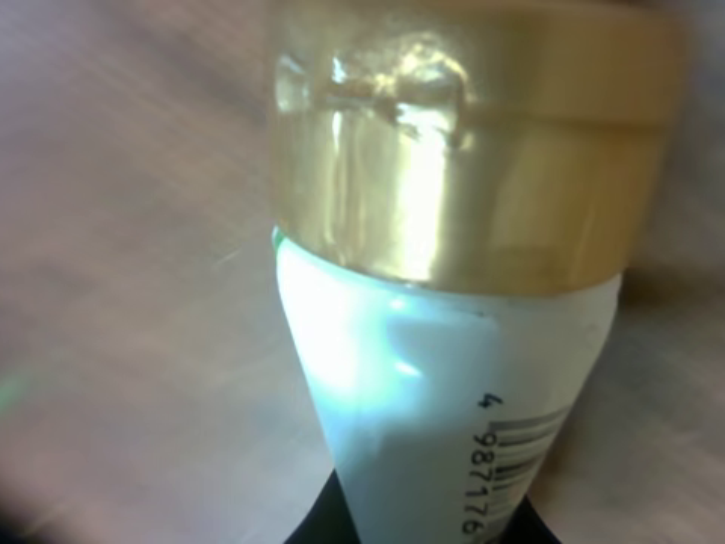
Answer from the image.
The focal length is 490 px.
> If the photo is cropped starting at the lower edge, would the gold cap located at (473,114) be removed before the white tube?
[a] yes
[b] no
[b] no
> Which of the white tube or the gold cap located at (473,114) would a wiper moving downward from the image's top border reach sooner?
[a] the white tube
[b] the gold cap
[b] the gold cap
